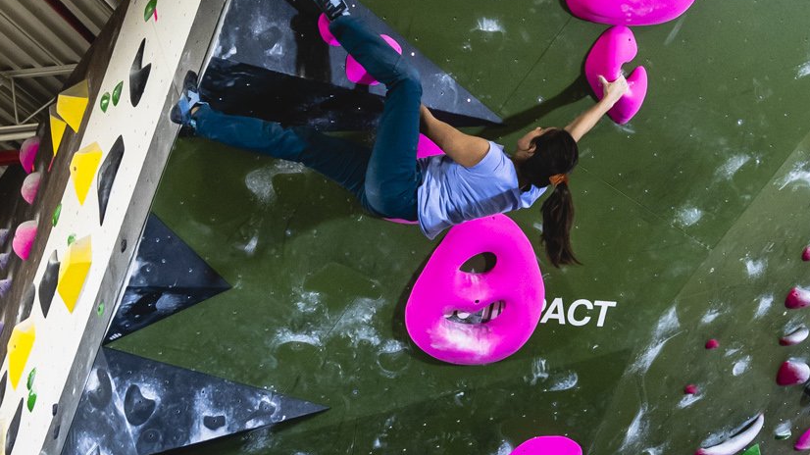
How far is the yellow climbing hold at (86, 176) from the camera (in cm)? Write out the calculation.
Edges: (99, 145), (77, 200)
True size ≈ 23.6 cm
Size in the image = √((99 - 77)² + (200 - 145)²) = 59 px
Focal length ≈ 950 px
Depth = focal length × true size / size in the image = 950 × 23.6 / 59 = 380.0 cm
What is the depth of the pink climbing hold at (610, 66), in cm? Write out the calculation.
Edges: (602, 33), (630, 120)
True size ≈ 29.7 cm
Size in the image = √((630 - 602)² + (120 - 33)²) = 91 px
Depth = focal length × true size / size in the image = 950 × 29.7 / 91 = 310.1 cm
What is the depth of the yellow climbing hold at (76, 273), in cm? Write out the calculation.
Edges: (88, 235), (63, 303)
True size ≈ 26.5 cm
Size in the image = √((88 - 63)² + (303 - 235)²) = 72 px
Depth = focal length × true size / size in the image = 950 × 26.5 / 72 = 349.7 cm
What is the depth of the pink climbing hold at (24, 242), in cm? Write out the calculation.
Edges: (33, 219), (20, 258)
True size ≈ 20.7 cm
Size in the image = √((33 - 20)² + (258 - 219)²) = 41 px
Depth = focal length × true size / size in the image = 950 × 20.7 / 41 = 479.6 cm
